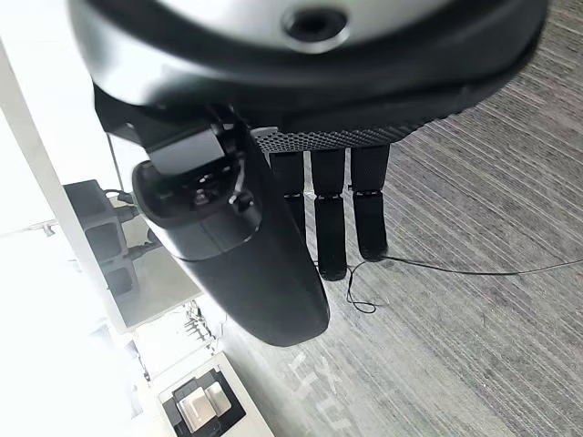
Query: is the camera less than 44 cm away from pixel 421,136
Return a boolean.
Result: false
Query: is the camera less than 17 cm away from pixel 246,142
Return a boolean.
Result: true
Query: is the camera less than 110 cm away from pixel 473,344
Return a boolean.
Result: true
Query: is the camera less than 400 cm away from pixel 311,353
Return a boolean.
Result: true
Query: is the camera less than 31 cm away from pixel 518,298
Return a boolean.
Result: false
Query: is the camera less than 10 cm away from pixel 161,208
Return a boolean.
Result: true
